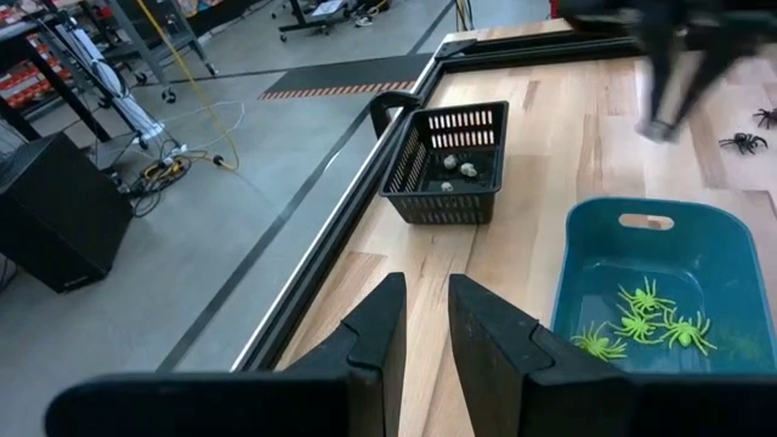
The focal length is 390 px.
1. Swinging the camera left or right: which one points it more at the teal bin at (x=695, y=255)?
right
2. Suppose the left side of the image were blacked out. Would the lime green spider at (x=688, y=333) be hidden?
no
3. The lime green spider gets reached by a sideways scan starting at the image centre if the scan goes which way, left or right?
right
